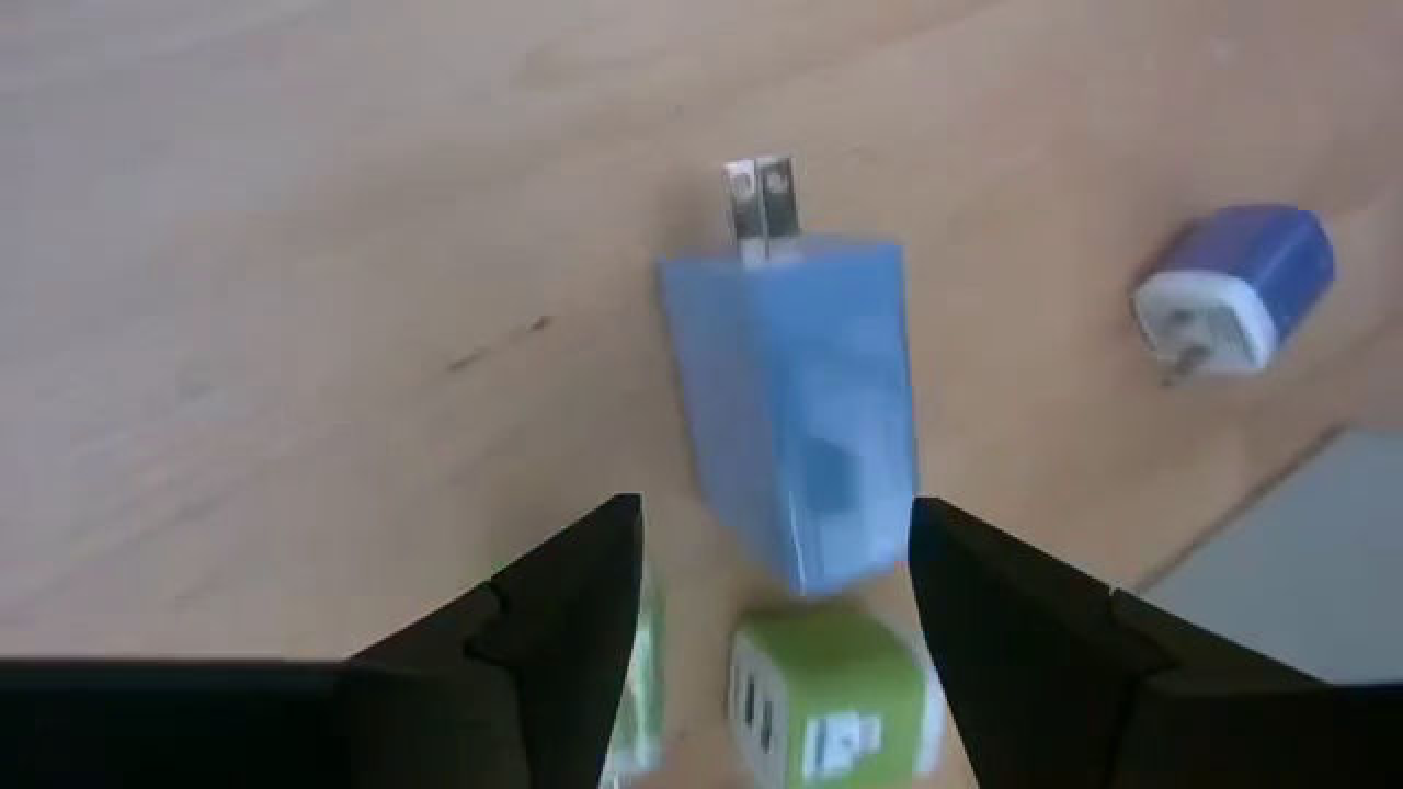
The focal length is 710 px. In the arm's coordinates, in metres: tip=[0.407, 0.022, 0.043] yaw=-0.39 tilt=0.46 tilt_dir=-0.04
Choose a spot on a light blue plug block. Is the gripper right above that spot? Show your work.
Light blue plug block: pixel (794, 430)
Where the gripper would land: (658, 449)
Error right in the image ≈ 0.008 m
Error up in the image ≈ 0.013 m
Image right, in the arm's axes = (cos(yaw), sin(yaw)) = (cos(-0.39), sin(-0.39)) = (0.925, -0.380)
Image up, in the arm's axes = (-sin(yaw), cos(yaw)) = (0.380, 0.925)
Move = error right × image right + error up × image up = 0.008 × (0.925, -0.380) + 0.013 × (0.380, 0.925) = (0.012, 0.009) m
Target = tip + move = (0.407, 0.022) + (0.012, 0.009) = (0.419, 0.031) m
Distance to move = √(0.012² + 0.009²) = 0.015 m
Lined up (within 0.02 m)? 0.015 < 0.02, so yes
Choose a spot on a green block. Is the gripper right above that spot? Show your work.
Green block: pixel (834, 695)
Where the gripper would land: (658, 449)
Error right in the image ≈ 0.031 m
Error up in the image ≈ -0.054 m
Image right, in the arm's axes = (cos(yaw), sin(yaw)) = (cos(-0.39), sin(-0.39)) = (0.925, -0.380)
Image up, in the arm's axes = (-sin(yaw), cos(yaw)) = (0.380, 0.925)
Move = error right × image right + error up × image up = 0.031 × (0.925, -0.380) + (-0.054) × (0.380, 0.925) = (0.008, -0.062) m
Target = tip + move = (0.407, 0.022) + (0.008, -0.062) = (0.415, -0.040) m
Distance to move = √(0.008² + (-0.062)²) = 0.063 m
Lined up (within 0.02 m)? 0.063 ≥ 0.02, so no
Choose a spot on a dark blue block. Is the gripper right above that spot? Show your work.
Dark blue block: pixel (1233, 281)
Where the gripper would land: (658, 449)
Error right in the image ≈ 0.139 m
Error up in the image ≈ 0.035 m
Image right, in the arm's axes = (cos(yaw), sin(yaw)) = (cos(-0.39), sin(-0.39)) = (0.925, -0.380)
Image up, in the arm's axes = (-sin(yaw), cos(yaw)) = (0.380, 0.925)
Move = error right × image right + error up × image up = 0.139 × (0.925, -0.380) + 0.035 × (0.380, 0.925) = (0.142, -0.020) m
Target = tip + move = (0.407, 0.022) + (0.142, -0.020) = (0.549, 0.002) m
Distance to move = √(0.142² + (-0.020)²) = 0.143 m
Lined up (within 0.02 m)? 0.143 ≥ 0.02, so no
